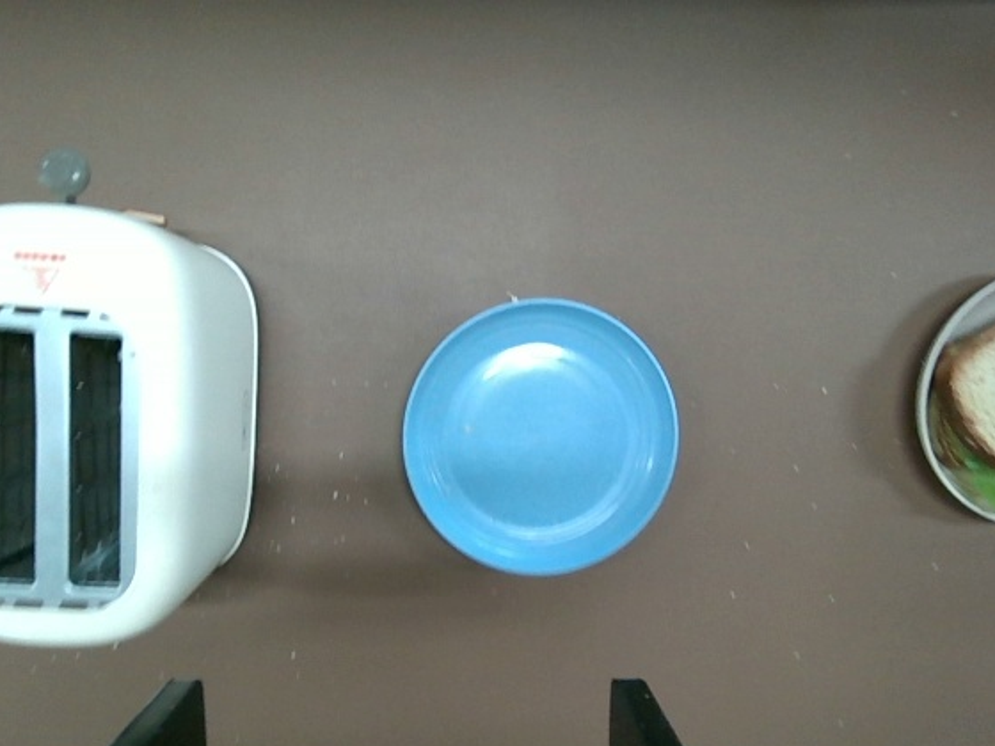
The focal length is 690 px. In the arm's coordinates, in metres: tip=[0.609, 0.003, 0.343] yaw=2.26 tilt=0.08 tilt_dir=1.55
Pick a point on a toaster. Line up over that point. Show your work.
Toaster: at (82, 448)
Spot straight below the gripper: (411, 458)
Offset right in the picture ≈ -0.168 m
Offset up in the picture ≈ 0.032 m
Picture right, in the arm's axes = (cos(yaw), sin(yaw)) = (cos(2.26), sin(2.26)) = (-0.636, 0.772)
Picture up, in the arm's axes = (-sin(yaw), cos(yaw)) = (-0.772, -0.636)
Move = offset right * picture right + offset up * picture up = -0.168 * (-0.636, 0.772) + 0.032 * (-0.772, -0.636) = (0.082, -0.150) m
New position = tip + move = (0.609, 0.003) + (0.082, -0.150) = (0.691, -0.147) m
Distance to move = sqrt(0.082^2 + (-0.150)^2) = 0.171 m
Lined up before moving (within 0.02 m)? 0.171 >= 0.02, so no
